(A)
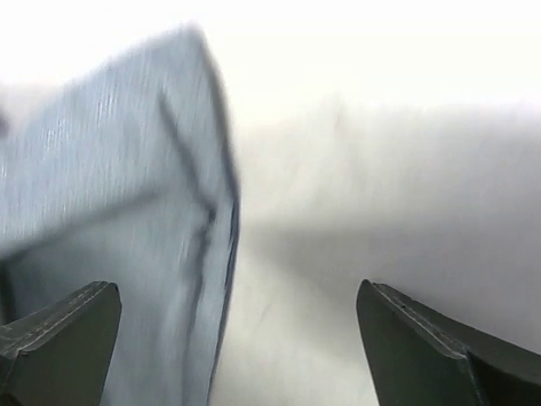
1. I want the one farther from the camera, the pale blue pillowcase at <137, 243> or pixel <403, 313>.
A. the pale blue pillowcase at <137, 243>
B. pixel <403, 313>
A
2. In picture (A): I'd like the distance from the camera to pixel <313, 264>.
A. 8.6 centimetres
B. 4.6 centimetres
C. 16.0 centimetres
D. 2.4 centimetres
C
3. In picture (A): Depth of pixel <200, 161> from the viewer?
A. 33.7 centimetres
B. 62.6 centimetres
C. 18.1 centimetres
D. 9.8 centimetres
C
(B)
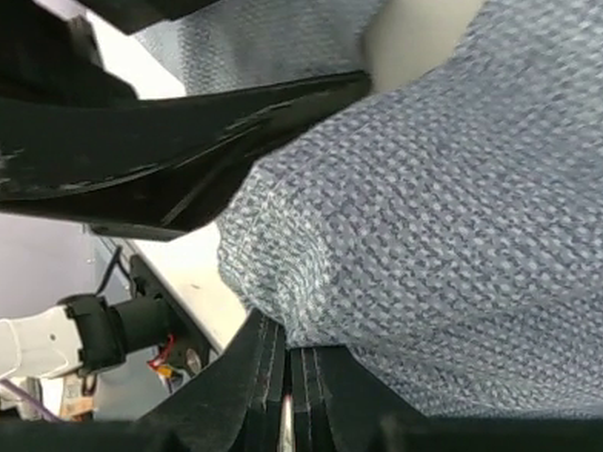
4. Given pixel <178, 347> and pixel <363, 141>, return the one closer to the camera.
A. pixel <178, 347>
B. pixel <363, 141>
B
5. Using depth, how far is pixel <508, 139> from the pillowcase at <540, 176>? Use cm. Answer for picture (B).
1.0 centimetres.
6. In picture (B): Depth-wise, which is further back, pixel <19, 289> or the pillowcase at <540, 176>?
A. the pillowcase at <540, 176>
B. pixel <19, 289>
B
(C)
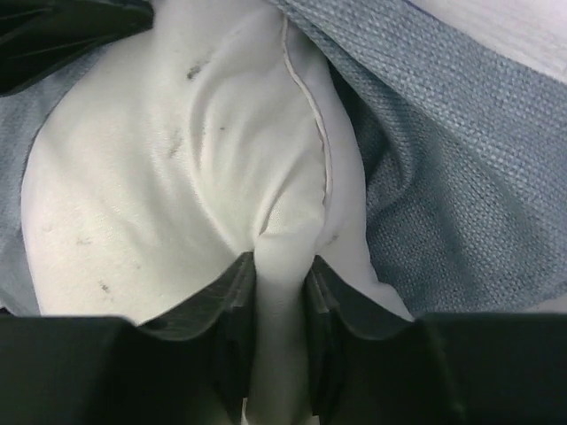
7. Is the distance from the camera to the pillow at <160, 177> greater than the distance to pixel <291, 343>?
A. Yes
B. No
A
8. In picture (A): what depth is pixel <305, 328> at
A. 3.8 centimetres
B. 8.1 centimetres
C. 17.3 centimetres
C
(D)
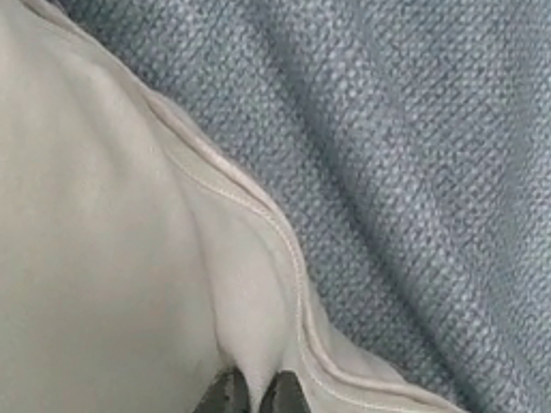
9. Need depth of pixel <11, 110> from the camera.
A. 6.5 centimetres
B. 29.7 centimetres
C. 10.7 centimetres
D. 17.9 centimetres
D
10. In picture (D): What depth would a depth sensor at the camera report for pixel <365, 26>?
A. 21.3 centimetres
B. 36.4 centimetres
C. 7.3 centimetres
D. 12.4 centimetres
A
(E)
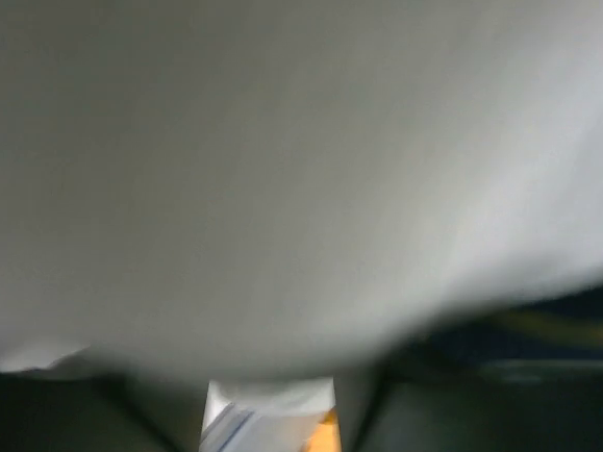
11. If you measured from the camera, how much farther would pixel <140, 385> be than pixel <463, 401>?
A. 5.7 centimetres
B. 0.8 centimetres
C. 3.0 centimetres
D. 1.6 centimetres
C
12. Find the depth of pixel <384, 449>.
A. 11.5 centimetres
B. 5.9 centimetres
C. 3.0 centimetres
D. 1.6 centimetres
B
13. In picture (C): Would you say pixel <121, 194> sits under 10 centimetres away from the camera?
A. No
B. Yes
A
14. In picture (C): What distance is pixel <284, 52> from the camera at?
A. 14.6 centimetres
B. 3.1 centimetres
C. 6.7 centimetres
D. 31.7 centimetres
A
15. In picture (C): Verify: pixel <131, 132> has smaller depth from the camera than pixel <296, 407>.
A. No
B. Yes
A
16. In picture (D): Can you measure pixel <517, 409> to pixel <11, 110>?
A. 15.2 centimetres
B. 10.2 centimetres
A
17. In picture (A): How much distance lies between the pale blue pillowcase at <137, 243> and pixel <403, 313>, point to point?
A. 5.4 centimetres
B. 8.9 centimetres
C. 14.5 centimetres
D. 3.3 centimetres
C
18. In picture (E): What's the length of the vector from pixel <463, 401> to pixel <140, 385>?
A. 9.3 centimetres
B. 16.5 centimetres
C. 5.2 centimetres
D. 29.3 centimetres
C
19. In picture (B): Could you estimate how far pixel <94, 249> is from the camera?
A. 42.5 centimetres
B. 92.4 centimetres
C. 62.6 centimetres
B
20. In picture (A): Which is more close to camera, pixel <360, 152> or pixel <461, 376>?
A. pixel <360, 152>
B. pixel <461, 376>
B
